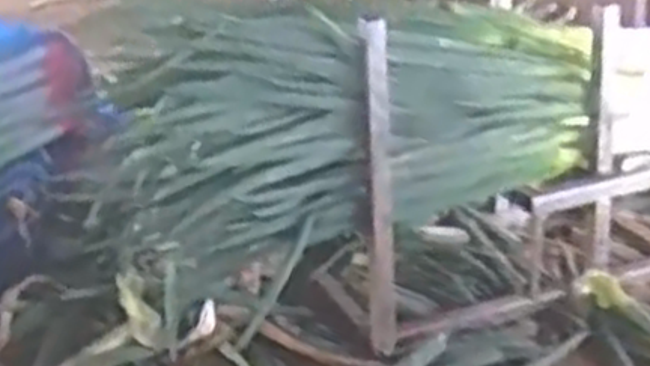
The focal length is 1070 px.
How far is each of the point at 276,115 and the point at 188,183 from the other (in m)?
0.128

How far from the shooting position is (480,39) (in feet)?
4.488

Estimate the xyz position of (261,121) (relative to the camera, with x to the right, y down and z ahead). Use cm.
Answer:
(-7.3, -7.0, 122.2)

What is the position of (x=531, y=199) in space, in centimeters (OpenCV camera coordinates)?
(25.5, 2.1, 133.7)

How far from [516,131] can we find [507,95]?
1.96 inches

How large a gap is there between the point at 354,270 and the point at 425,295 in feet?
0.339

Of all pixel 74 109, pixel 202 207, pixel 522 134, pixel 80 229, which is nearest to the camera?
pixel 202 207

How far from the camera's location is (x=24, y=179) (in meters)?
1.678

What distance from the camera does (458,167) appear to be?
1329 mm

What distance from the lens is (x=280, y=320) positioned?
4.707ft

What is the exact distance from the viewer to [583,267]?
1.478m

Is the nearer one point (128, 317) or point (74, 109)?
point (128, 317)

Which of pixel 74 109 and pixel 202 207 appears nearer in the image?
pixel 202 207

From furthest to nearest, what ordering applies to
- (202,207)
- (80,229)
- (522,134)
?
(80,229), (522,134), (202,207)

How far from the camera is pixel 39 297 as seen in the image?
147.9cm

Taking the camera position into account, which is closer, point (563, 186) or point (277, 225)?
point (277, 225)

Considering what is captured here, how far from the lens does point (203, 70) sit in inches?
49.61

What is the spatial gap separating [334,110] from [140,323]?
39.4 cm

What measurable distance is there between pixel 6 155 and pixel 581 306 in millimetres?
883

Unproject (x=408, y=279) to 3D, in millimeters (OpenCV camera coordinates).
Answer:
(117, 135, 1505)

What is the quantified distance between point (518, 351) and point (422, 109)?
1.095 ft

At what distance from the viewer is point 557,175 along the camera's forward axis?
4.671 ft

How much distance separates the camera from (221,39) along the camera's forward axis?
1.263 meters
